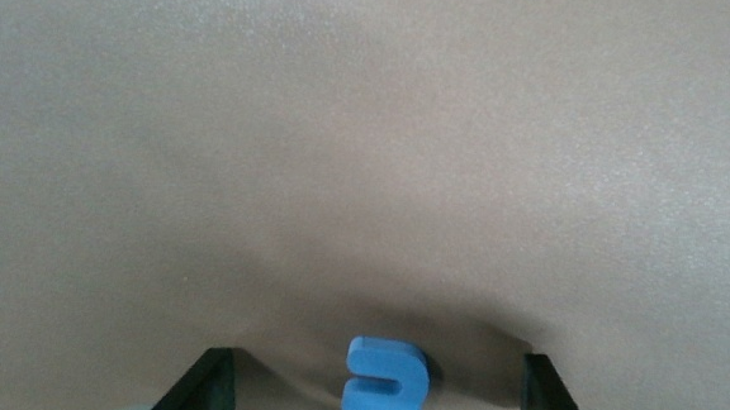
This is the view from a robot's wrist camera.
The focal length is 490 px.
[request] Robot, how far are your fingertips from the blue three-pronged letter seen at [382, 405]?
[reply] Roughly 2.4 centimeters.
